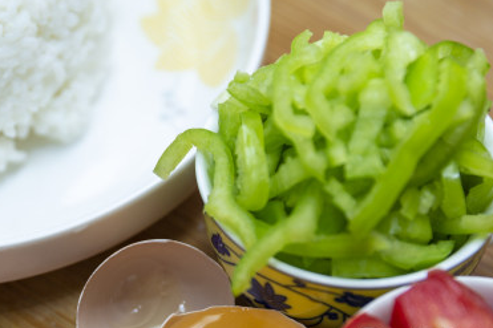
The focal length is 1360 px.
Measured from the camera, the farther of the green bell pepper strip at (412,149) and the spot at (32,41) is the spot at (32,41).
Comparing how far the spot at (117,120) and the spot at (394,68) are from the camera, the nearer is the spot at (394,68).
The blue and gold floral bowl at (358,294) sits 0.364 m from the camera.
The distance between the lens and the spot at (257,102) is 0.376 m.
